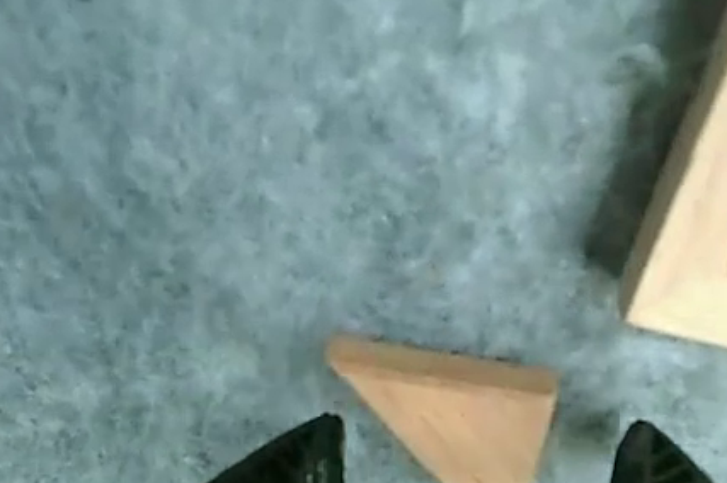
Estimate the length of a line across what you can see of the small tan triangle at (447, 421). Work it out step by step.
Actual size ≈ 2.1 cm
Endpoints: (413, 454), (509, 362)
Apparent size = √((509 − 413)² + (454 − 362)²) = 133 px
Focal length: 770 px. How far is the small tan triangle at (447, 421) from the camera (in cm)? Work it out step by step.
Distance = focal length × actual size ÷ apparent size = 770 × 2.1 ÷ 133 = 12.2 cm
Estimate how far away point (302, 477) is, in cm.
10.7
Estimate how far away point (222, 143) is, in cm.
10.8
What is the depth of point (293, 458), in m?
0.109
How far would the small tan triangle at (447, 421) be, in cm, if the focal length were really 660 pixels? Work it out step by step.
Distance = focal length × actual size ÷ apparent size = 660 × 2.1 ÷ 133 = 10.4 cm
